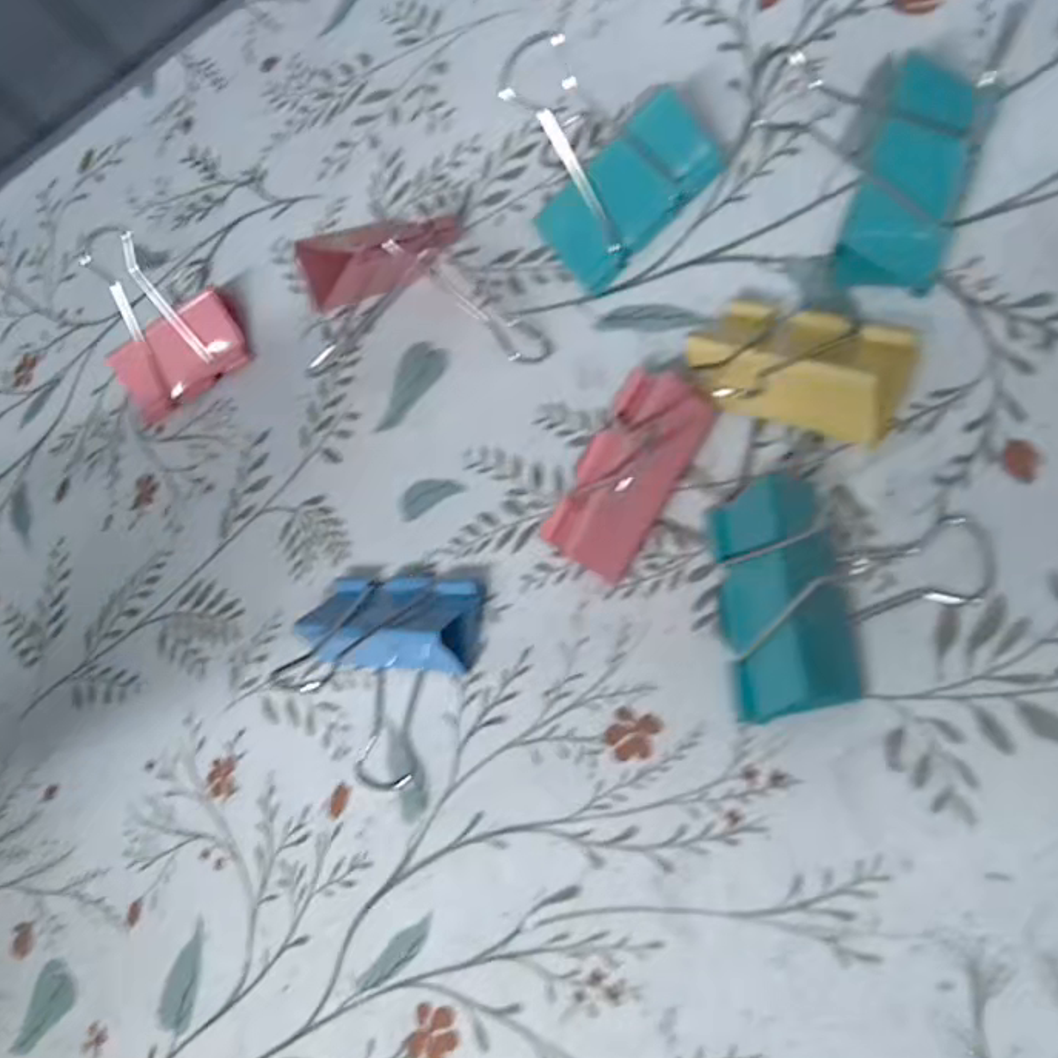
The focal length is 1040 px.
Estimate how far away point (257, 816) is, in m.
0.32
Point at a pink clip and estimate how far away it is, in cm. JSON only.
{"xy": [638, 453], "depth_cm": 27.1}
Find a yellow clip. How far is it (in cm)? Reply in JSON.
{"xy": [812, 370], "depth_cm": 24.6}
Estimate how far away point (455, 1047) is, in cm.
26.8
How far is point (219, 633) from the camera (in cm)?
34.8
